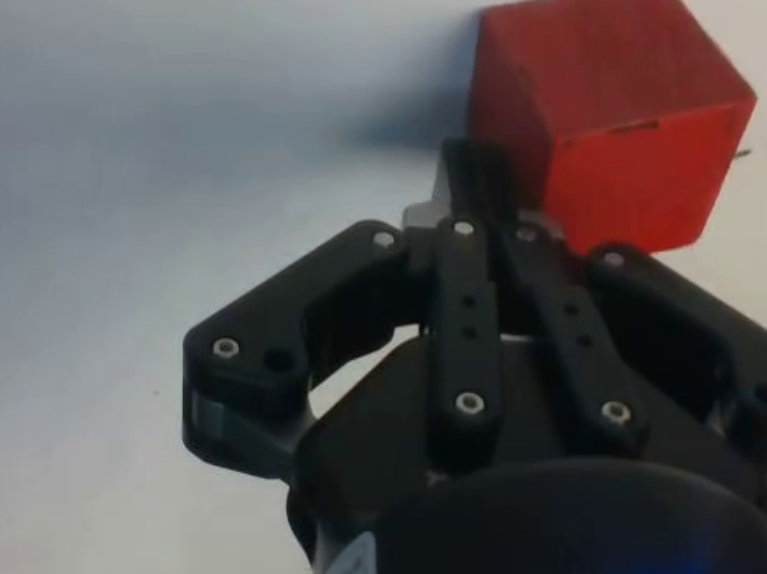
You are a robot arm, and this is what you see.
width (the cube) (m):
0.070
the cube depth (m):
0.220
